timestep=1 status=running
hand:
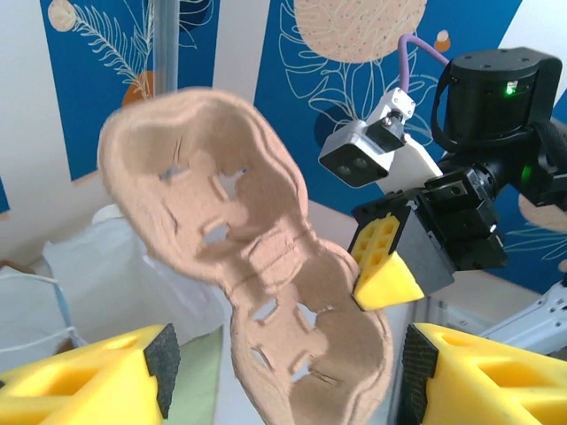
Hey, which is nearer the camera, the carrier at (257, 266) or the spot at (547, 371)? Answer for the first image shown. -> the spot at (547, 371)
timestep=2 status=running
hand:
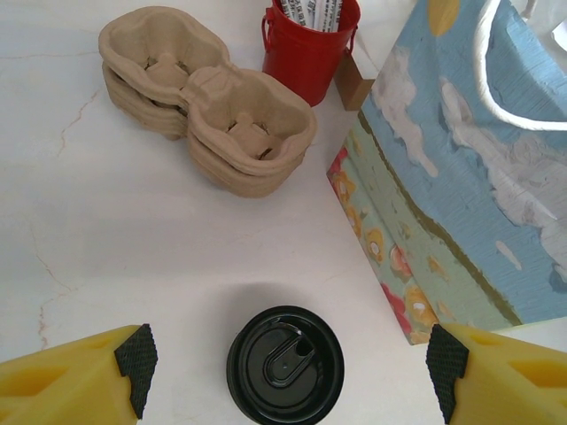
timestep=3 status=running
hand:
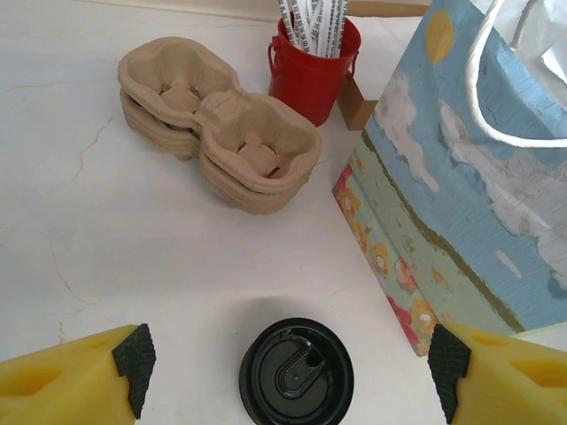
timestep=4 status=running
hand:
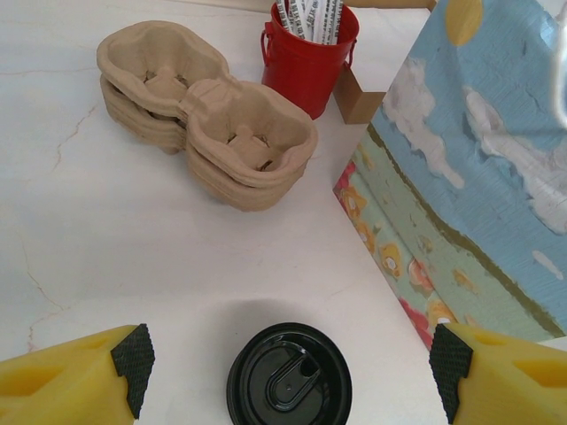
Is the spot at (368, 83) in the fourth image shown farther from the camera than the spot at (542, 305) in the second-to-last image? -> yes
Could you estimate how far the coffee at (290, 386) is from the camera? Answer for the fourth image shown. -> 0.263 meters
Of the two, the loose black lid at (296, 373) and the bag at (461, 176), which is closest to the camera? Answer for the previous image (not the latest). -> the bag
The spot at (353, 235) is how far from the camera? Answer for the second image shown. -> 0.389 meters
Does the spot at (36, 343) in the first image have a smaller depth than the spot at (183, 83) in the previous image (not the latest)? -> no
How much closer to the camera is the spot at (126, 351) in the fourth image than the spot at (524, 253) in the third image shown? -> 0.127 meters
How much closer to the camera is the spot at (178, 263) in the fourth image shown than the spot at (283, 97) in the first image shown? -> 0.431 meters
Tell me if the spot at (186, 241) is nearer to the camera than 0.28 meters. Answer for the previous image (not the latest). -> no
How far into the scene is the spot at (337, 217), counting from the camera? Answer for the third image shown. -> 0.416 meters
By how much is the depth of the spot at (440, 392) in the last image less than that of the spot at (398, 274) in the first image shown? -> 0.121 meters
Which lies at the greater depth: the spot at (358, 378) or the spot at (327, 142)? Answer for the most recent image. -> the spot at (327, 142)
